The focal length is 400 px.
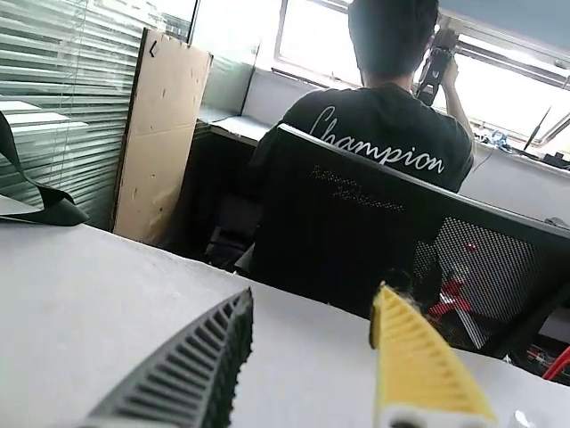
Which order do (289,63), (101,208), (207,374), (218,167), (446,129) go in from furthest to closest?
1. (289,63)
2. (218,167)
3. (101,208)
4. (446,129)
5. (207,374)

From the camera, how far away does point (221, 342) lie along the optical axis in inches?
3.94

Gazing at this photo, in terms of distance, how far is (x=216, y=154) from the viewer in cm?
195.7

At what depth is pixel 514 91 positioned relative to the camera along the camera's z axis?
2.480 meters

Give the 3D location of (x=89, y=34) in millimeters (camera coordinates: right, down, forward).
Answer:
(-396, -362, 809)

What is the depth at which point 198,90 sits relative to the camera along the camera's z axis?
1.415 metres

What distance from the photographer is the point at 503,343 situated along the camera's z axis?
2.109 feet

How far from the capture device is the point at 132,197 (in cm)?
117.0

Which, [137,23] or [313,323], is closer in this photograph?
[313,323]

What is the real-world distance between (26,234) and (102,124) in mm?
553

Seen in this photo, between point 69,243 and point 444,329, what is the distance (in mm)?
537

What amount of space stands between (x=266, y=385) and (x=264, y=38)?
2.230 m

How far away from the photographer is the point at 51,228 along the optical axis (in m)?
0.496

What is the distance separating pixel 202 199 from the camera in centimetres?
197.2

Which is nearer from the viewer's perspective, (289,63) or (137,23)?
(137,23)

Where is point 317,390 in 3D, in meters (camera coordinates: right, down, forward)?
(0.028, 0.161, 0.368)

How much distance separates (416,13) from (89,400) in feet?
2.994

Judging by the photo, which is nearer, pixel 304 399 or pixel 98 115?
pixel 304 399

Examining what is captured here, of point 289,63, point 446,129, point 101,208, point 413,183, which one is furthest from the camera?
point 289,63

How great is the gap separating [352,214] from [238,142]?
4.867 feet

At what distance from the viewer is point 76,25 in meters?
0.764

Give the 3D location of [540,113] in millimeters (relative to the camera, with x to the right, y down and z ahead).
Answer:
(1569, -623, 2489)

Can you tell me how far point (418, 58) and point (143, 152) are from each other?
768mm
